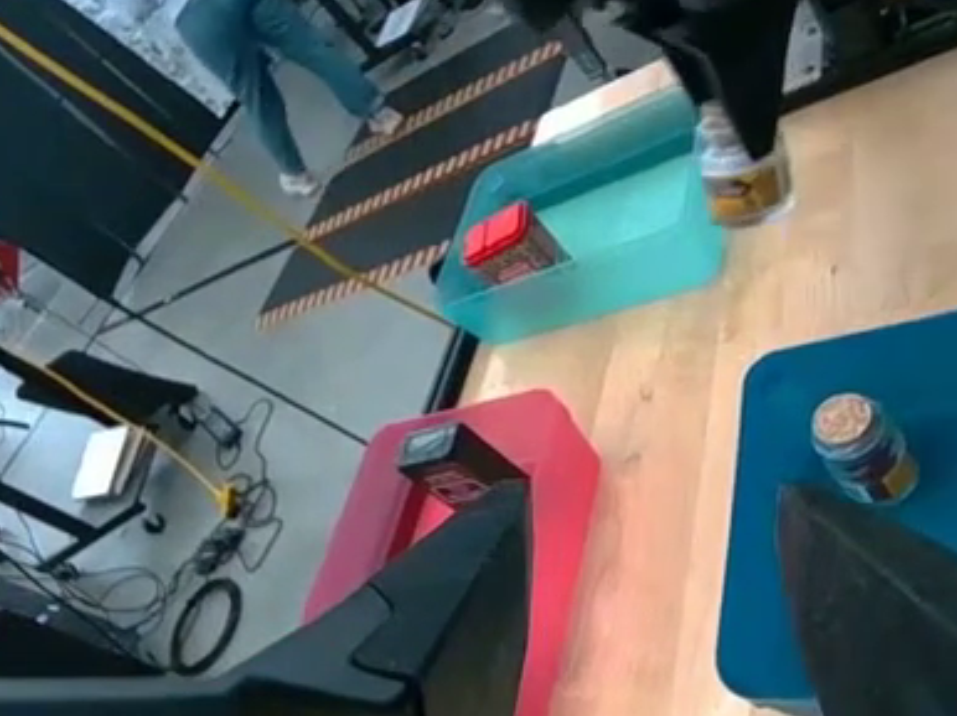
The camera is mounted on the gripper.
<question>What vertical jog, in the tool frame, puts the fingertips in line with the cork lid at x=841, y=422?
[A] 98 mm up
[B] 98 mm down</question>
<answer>B</answer>
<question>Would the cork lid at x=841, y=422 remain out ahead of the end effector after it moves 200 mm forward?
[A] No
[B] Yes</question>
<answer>B</answer>
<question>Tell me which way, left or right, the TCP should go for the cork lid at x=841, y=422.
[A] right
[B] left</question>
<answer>A</answer>
